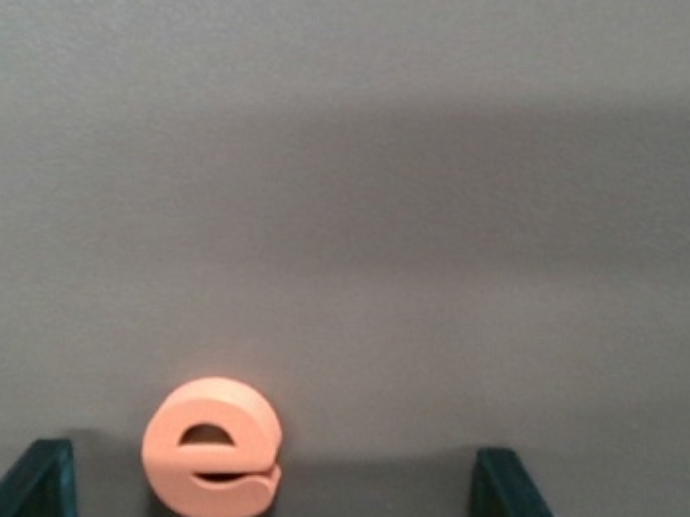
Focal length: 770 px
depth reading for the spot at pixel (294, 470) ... 154 millimeters
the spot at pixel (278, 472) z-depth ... 151 millimeters
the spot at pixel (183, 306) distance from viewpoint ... 147 millimeters
